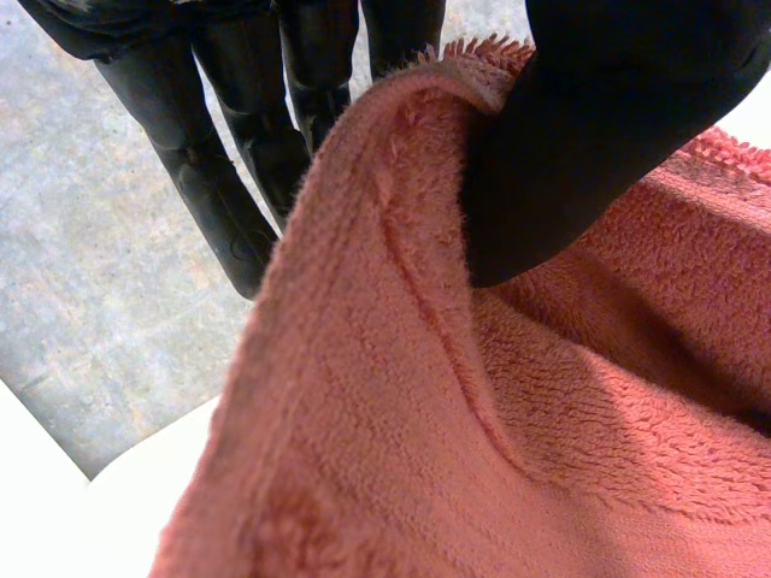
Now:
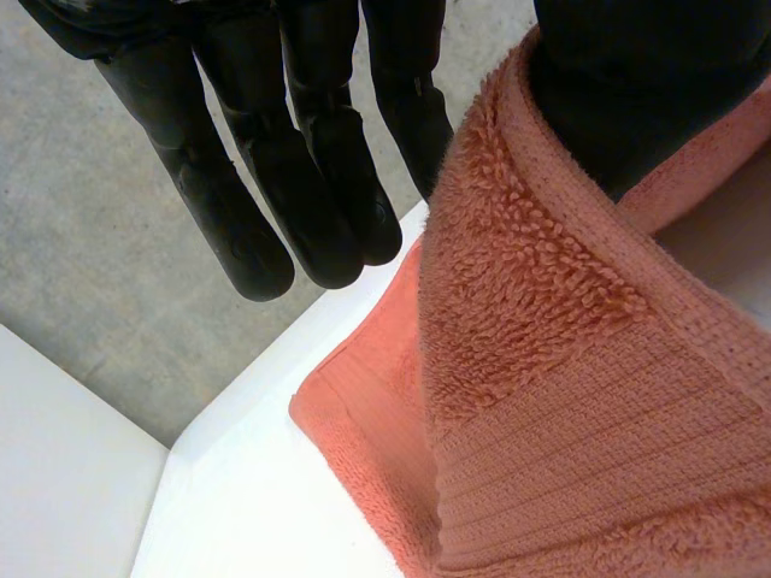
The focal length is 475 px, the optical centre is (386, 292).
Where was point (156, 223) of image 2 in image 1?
[138, 250]
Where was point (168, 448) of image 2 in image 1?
[89, 479]
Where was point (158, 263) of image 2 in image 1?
[130, 289]
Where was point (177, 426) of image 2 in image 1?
[105, 457]
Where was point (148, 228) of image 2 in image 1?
[130, 253]
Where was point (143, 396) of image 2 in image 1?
[78, 419]
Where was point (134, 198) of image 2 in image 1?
[123, 222]
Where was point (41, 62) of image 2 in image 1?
[68, 75]
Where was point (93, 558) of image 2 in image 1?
out of view
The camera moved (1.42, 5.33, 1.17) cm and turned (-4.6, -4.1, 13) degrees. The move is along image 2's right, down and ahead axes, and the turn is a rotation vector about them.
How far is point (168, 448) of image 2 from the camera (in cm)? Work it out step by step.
In image 1: (89, 479)
Lens distortion: small
With the camera's turn undone = (89, 479) rotated by (4.6, 4.1, -13) degrees = (184, 484)
Shift in y = 484 - 448 = 36 px
Pixels from centre = 484 - 292 = 192 px
Depth = (focal length * move down - pixels from centre * move ahead) / shift = (475 * 5.33 - 192 * 1.17) / 36 = (2531.75 - 224.64) / 36 = 2307.11 / 36 = 64.1 cm
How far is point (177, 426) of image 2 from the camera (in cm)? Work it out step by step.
In image 1: (105, 457)
Lens distortion: small
With the camera's turn undone = (105, 457) rotated by (4.6, 4.1, -13) degrees = (193, 462)
Shift in y = 462 - 426 = 36 px
Pixels from centre = 462 - 292 = 170 px
Depth = (focal length * move down - pixels from centre * move ahead) / shift = (475 * 5.33 - 170 * 1.17) / 36 = (2531.75 - 198.9) / 36 = 2332.85 / 36 = 64.8 cm
